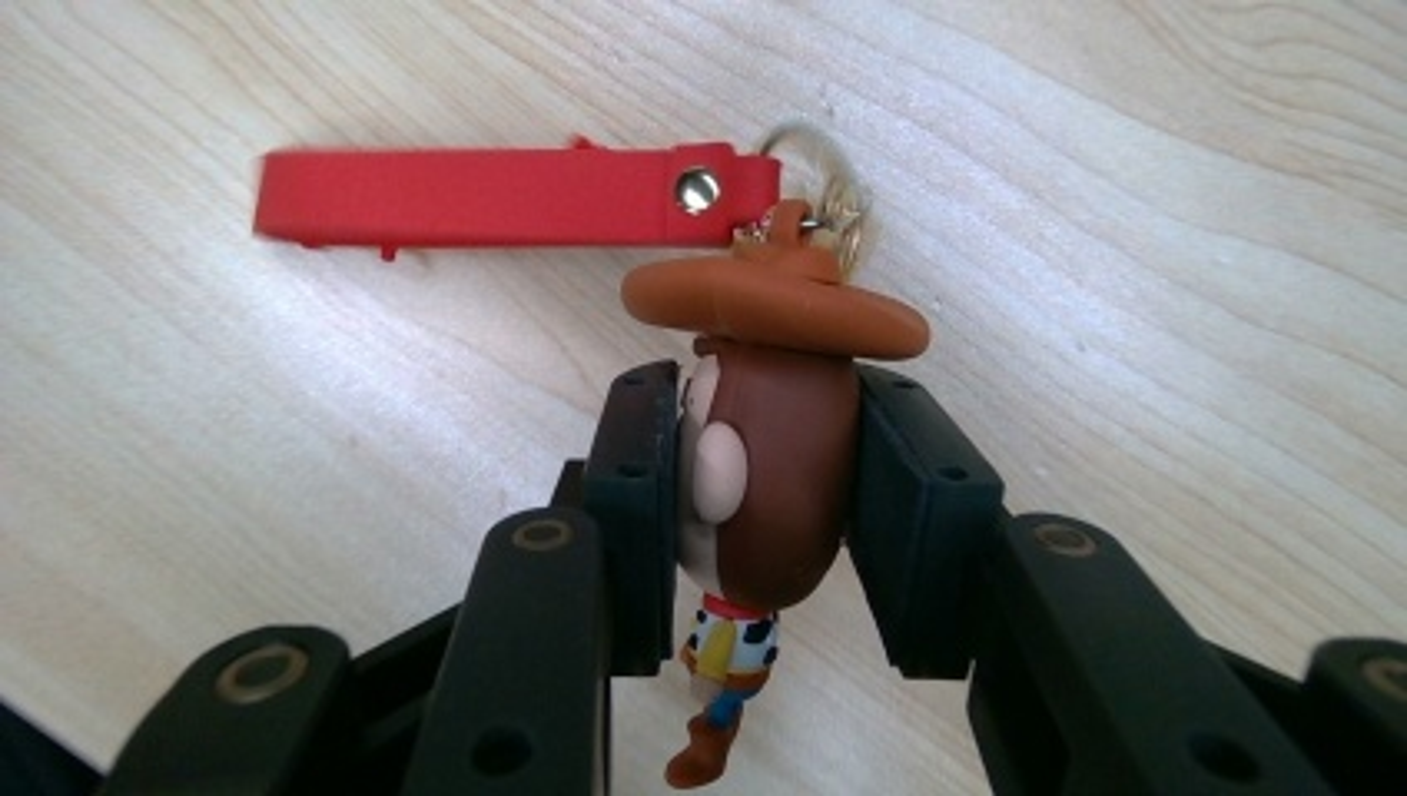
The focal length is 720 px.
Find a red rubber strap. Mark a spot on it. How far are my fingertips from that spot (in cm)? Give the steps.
Where the fingertips would meet: pixel (759, 439), depth: about 11.2 cm
Red rubber strap: pixel (582, 194), depth: about 14.3 cm
Ahead = object depth - fingertip depth = 14.3 - 11.2 = 3.1 cm
Right of the fingertips: about -3.3 cm
Down from the fingertips: about -4.7 cm
Straight-line distance = sqrt(ahead^2 + right^2 + down^2) = sqrt(3.1^2 + (-3.3)^2 + (-4.7)^2) = 6.5 cm
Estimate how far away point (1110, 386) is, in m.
0.156
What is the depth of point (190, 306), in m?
0.155
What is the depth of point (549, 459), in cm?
15.7
